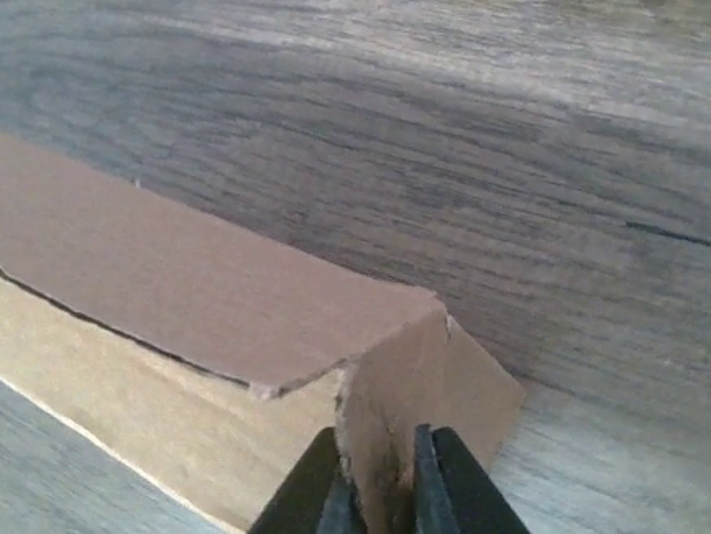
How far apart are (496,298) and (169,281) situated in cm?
12.1

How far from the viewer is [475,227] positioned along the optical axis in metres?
0.207

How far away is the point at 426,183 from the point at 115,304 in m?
0.137

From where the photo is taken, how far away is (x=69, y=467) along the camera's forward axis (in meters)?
0.249

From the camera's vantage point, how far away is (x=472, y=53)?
220 mm

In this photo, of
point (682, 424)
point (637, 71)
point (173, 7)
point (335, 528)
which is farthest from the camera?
point (173, 7)

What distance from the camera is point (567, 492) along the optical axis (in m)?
0.182

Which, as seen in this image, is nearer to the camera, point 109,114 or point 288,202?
point 288,202

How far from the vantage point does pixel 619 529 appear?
0.575 feet

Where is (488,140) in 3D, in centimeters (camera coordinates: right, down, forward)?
(4.5, -4.2, 21.2)

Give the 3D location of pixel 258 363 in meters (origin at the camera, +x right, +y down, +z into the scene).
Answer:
(-0.013, 0.013, 0.088)

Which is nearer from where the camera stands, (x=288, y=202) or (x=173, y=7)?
(x=288, y=202)

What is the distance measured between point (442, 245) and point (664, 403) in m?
0.080

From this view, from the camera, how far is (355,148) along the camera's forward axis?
0.755ft

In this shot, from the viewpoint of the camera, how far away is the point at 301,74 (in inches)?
9.69

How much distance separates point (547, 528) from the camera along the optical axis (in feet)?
0.597

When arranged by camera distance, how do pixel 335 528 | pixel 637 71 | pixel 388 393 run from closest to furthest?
pixel 335 528 → pixel 388 393 → pixel 637 71

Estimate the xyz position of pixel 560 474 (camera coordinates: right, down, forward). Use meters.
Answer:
(0.059, 0.059, 0.184)

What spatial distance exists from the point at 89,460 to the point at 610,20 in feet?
0.797

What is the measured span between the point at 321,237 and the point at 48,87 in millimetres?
166

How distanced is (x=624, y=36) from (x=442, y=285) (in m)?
0.100

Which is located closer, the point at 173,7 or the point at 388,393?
the point at 388,393

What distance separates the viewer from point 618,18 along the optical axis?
7.99 inches
